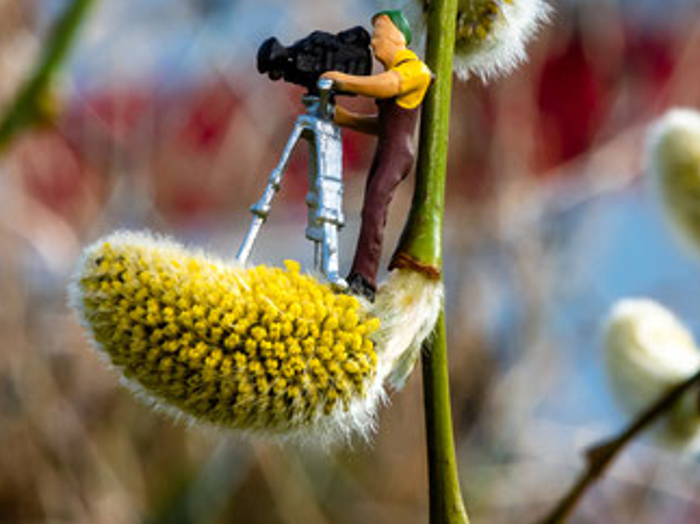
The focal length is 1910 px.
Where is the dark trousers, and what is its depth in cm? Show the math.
Pixel: (384, 182)
Edge pixels: (367, 282), (399, 107)
Apparent size = sqrt((399 - 367)^2 + (282 - 107)^2) = 178 px
True size ≈ 1.2 cm
Distance from the camera = focal length * true size / apparent size = 1910 * 1.2 / 178 = 12.9 cm
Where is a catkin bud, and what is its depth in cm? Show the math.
Pixel: (230, 338)
Edge pixels: (74, 280), (382, 395)
Apparent size = sqrt((382 - 74)^2 + (395 - 280)^2) = 329 px
True size ≈ 2.2 cm
Distance from the camera = focal length * true size / apparent size = 1910 * 2.2 / 329 = 12.8 cm
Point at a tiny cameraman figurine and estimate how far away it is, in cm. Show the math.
Pixel: (386, 131)
Edge pixels: (367, 297), (397, 11)
Apparent size = sqrt((397 - 367)^2 + (297 - 11)^2) = 288 px
True size ≈ 1.9 cm
Distance from the camera = focal length * true size / apparent size = 1910 * 1.9 / 288 = 12.6 cm
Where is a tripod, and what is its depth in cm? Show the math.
Pixel: (317, 185)
Edge pixels: (313, 267), (321, 81)
Apparent size = sqrt((321 - 313)^2 + (267 - 81)^2) = 186 px
True size ≈ 1.3 cm
Distance from the camera = focal length * true size / apparent size = 1910 * 1.3 / 186 = 13.3 cm
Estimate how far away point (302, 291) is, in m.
0.13
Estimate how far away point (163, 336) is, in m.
0.12
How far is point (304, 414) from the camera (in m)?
0.13
